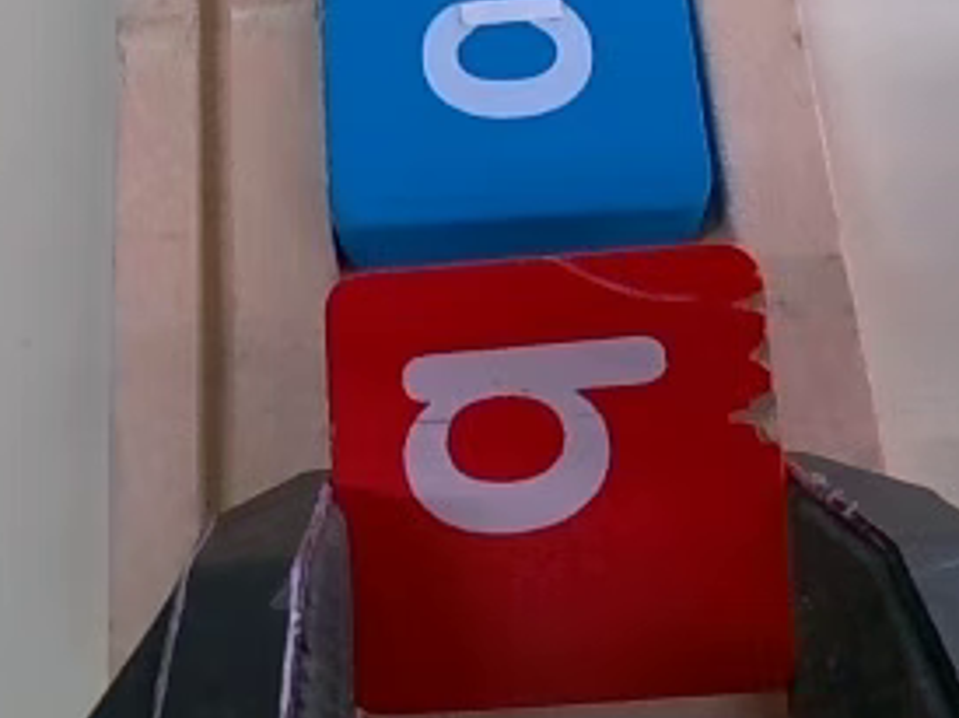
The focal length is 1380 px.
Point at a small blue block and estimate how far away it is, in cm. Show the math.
Location: (516, 113)
Opposite edges: (325, 94), (698, 65)
Size in pixels = √((698 − 325)² + (94 − 65)²) = 374 px
Actual size ≈ 3.1 cm
Distance from the camera = focal length × actual size / size in pixels = 1380 × 3.1 / 374 = 11.4 cm
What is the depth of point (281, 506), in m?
0.091
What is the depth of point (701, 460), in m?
0.093
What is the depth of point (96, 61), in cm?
12.5
